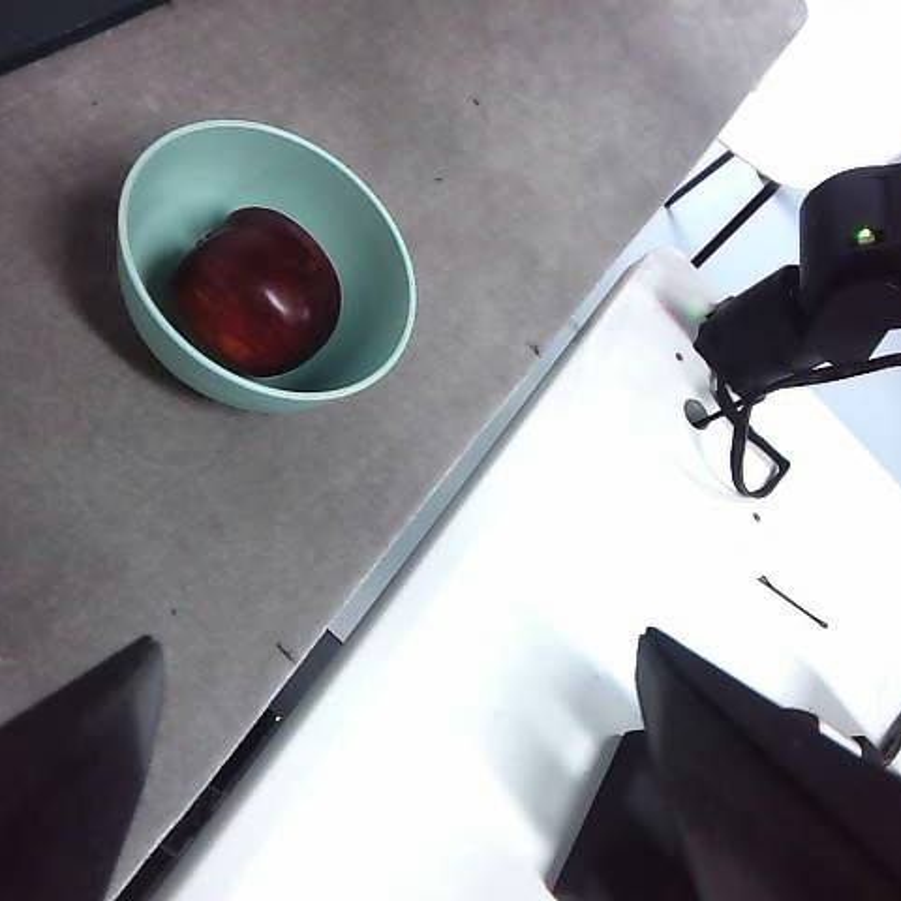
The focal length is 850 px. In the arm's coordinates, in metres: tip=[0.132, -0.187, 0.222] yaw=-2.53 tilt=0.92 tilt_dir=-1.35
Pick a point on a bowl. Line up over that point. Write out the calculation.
Bowl: pixel (361, 359)
Spot straight below the gripper: (135, 789)
Error right in the picture ≈ 0.062 m
Error up in the picture ≈ 0.164 m
Picture right, in the arm's axes = (cos(yaw), sin(yaw)) = (cos(-2.53), sin(-2.53)) = (-0.819, -0.574)
Picture up, in the arm's axes = (-sin(yaw), cos(yaw)) = (0.574, -0.819)
Move = error right * picture right + error up * picture up = 0.062 * (-0.819, -0.574) + 0.164 * (0.574, -0.819) = (0.043, -0.170) m
Goal = tip + move = (0.132, -0.187) + (0.043, -0.170) = (0.175, -0.357) m
Length of the move = sqrt(0.043^2 + (-0.170)^2) = 0.175 m
Lined up already (within 0.02 m)? 0.175 >= 0.02, so no
